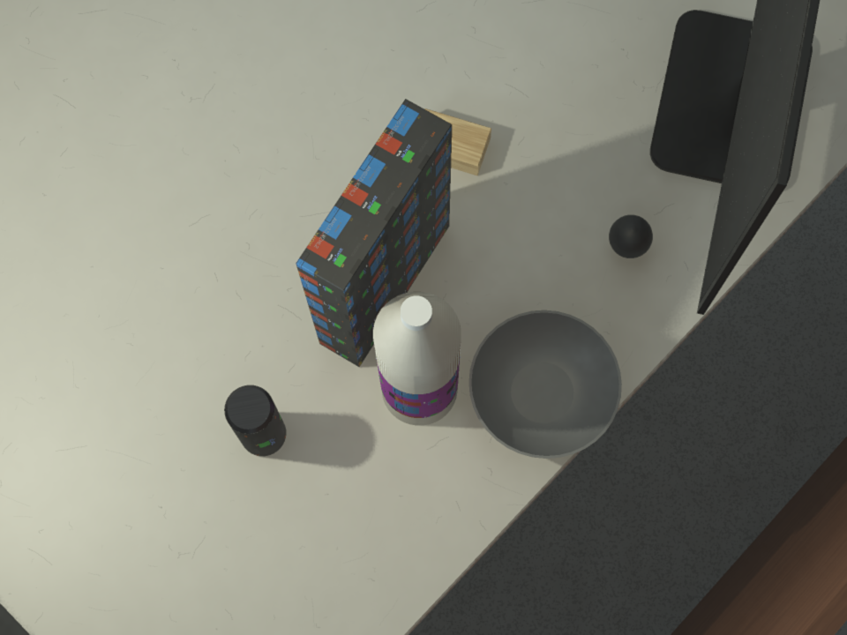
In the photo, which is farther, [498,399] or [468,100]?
[468,100]

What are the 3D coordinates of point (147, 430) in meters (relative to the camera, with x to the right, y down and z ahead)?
(-0.316, 0.130, 1.620)

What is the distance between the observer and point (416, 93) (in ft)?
5.70

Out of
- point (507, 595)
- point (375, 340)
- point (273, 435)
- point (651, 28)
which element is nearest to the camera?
point (375, 340)

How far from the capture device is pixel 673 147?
5.588 ft

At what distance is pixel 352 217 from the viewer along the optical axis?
4.516ft

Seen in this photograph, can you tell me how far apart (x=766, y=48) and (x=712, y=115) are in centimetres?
25.1

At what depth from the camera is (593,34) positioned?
1.76m

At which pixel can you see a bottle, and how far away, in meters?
(418,356), 1.376 meters

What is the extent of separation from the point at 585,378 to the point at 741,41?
0.47 m

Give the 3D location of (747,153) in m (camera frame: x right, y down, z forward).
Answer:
(0.327, -0.166, 1.423)

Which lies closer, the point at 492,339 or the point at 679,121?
the point at 492,339

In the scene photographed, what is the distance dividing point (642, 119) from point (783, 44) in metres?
0.39

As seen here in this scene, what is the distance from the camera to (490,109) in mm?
1730

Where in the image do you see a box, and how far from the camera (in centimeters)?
(379,231), 137.2 centimeters

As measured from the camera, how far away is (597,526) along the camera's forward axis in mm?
2342

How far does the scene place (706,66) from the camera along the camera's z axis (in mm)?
1733

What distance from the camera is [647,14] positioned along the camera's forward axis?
1.76m

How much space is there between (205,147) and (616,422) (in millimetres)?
976
